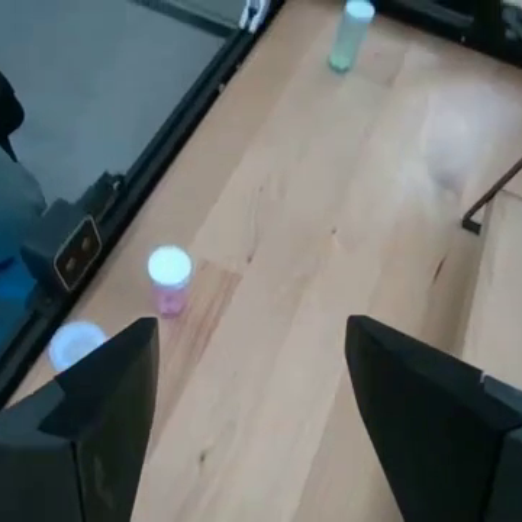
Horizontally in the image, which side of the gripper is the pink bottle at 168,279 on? left
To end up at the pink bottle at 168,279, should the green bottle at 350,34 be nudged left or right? left
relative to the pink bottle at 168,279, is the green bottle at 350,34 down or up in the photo up
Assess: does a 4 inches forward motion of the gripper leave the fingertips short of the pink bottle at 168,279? Yes
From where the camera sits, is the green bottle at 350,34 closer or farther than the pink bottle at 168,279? farther
